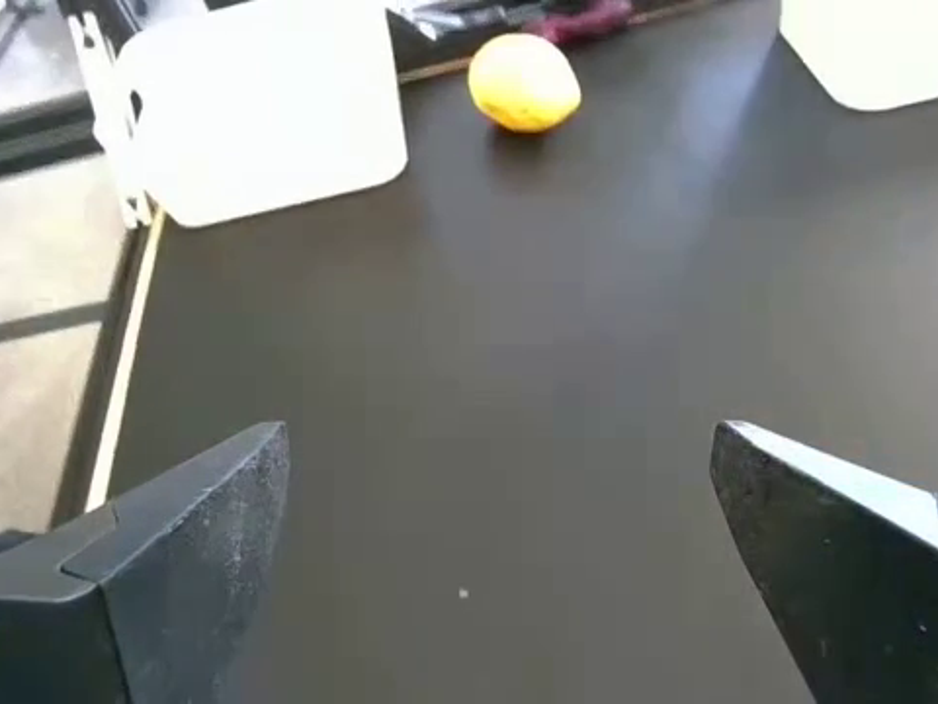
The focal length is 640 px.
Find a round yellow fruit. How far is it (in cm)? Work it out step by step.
Position in the image: (522, 79)
Edge pixels: (499, 38), (545, 131)
Apparent size = sqrt((545 - 499)^2 + (131 - 38)^2) = 104 px
Actual size ≈ 7.0 cm
Depth = focal length * actual size / apparent size = 640 * 7.0 / 104 = 43.1 cm
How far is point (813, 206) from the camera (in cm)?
37.2
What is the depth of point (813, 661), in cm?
8.4
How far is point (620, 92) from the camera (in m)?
0.468
